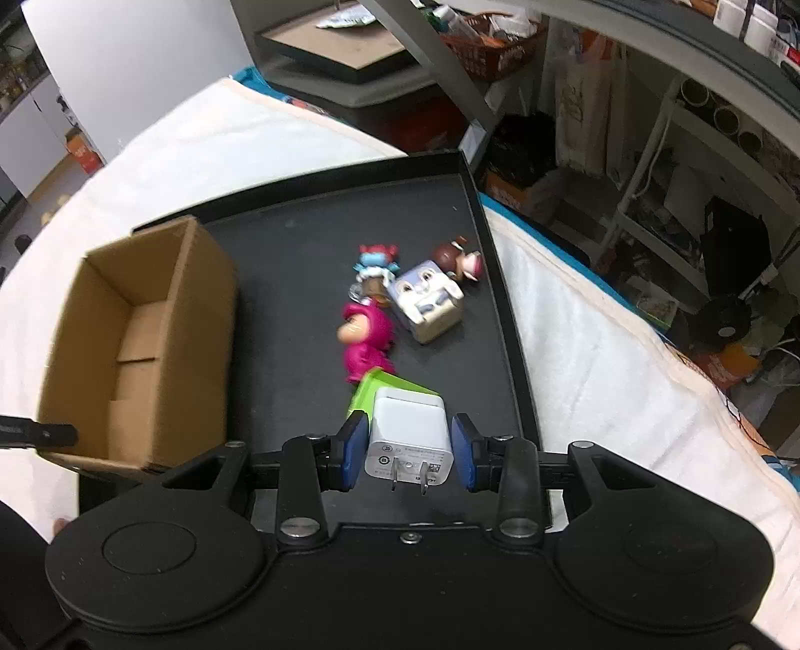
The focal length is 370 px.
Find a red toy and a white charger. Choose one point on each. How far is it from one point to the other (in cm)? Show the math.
Red toy: at (368, 335), depth ≈ 27.2 cm
White charger: at (409, 436), depth ≈ 12.8 cm
Difference in the image plane ≈ 4.6 cm
Depth difference = 27.2 - 12.8 = 14.4 cm
Straight-line distance = √(difference in the image plane² + depth difference²) = √(4.6² + 14.4²) = 15.1 cm
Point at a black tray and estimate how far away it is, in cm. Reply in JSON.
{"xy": [293, 235], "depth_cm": 35.7}
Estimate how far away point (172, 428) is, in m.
0.193
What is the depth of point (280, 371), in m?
0.296
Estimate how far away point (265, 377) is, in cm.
29.5
